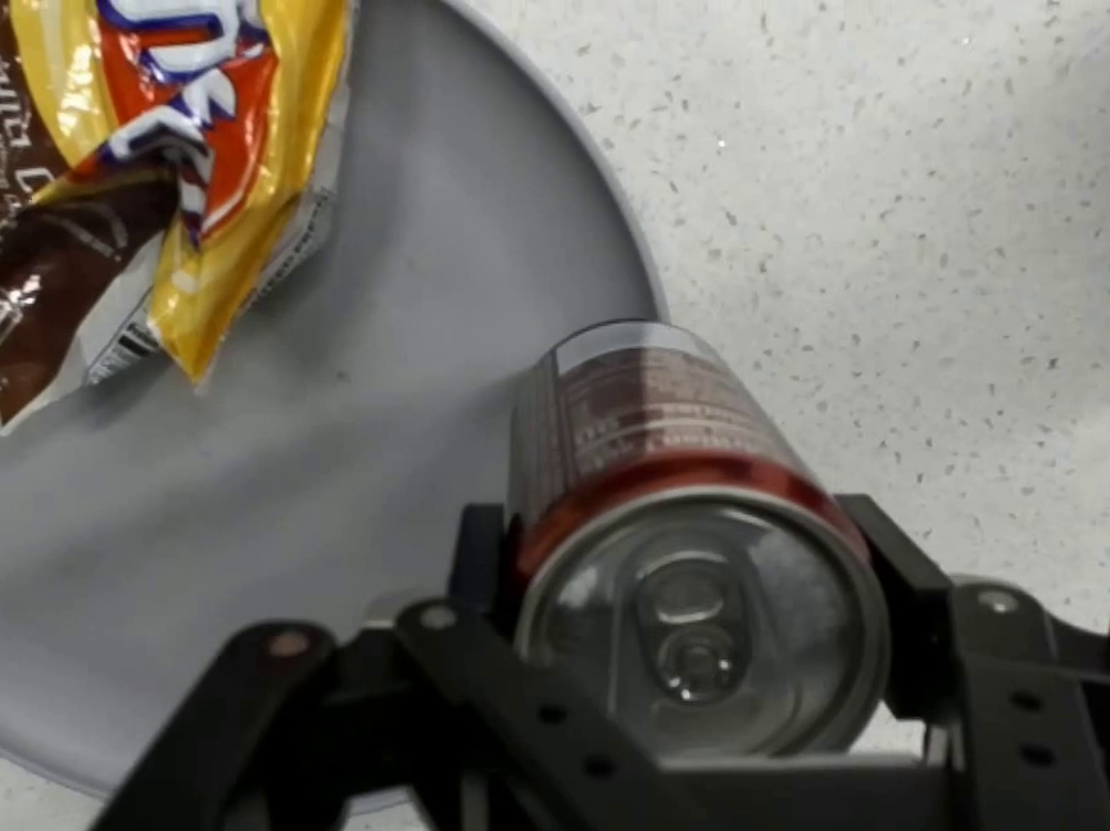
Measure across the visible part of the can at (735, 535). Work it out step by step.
True size ~ 5.1 cm
Edge pixels: (516, 544), (858, 531)
Size in the image = sqrt((858 - 516)**2 + (544 - 531)**2) = 342 px
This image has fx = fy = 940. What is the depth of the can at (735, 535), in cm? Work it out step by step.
Depth = focal length * true size / size in the image = 940 * 5.1 / 342 = 14.0 cm
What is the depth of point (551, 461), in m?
0.160
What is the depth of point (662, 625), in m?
0.144
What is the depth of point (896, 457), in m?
0.261
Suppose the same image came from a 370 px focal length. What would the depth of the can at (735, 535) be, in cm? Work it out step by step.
Depth = focal length * true size / size in the image = 370 * 5.1 / 342 = 5.5 cm
